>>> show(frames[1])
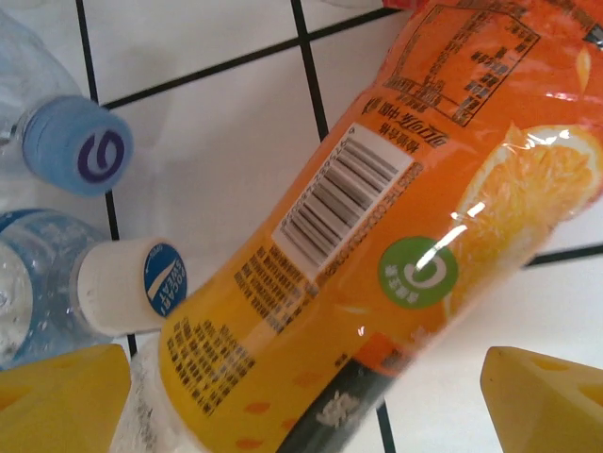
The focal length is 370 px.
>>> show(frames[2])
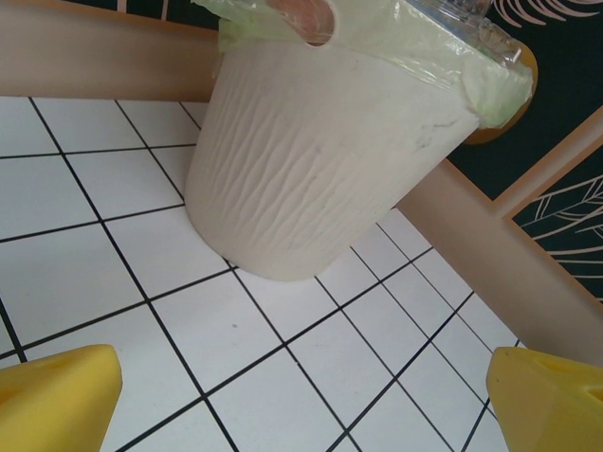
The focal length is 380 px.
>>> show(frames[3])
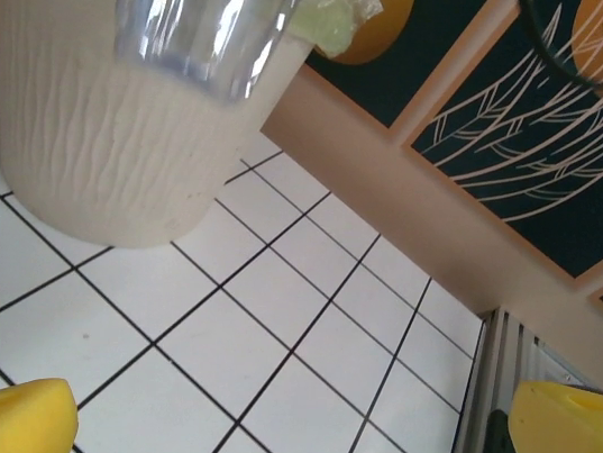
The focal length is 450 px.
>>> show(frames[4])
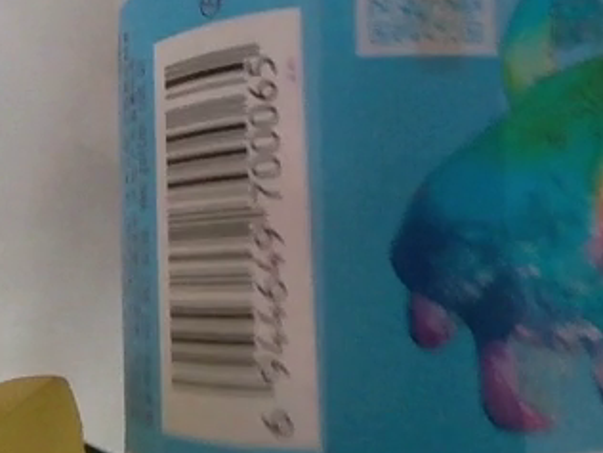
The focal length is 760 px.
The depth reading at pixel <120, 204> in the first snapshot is 6.5 in.
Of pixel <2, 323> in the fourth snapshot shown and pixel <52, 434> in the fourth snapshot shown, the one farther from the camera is pixel <2, 323> in the fourth snapshot shown.
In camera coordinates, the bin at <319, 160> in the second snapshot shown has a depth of 11.7 in.
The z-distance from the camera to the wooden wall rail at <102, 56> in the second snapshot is 18.2 in.
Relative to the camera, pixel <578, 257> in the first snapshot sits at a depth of 4.7 in.
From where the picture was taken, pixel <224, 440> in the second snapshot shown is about 11.6 in away.
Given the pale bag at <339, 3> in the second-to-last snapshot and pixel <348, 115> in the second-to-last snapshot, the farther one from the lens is pixel <348, 115> in the second-to-last snapshot.
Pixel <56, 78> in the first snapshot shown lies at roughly 6.6 in from the camera.
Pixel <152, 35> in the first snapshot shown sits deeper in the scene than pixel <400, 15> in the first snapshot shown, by 1.0 in.
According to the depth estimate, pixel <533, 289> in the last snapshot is 3.0 in from the camera.
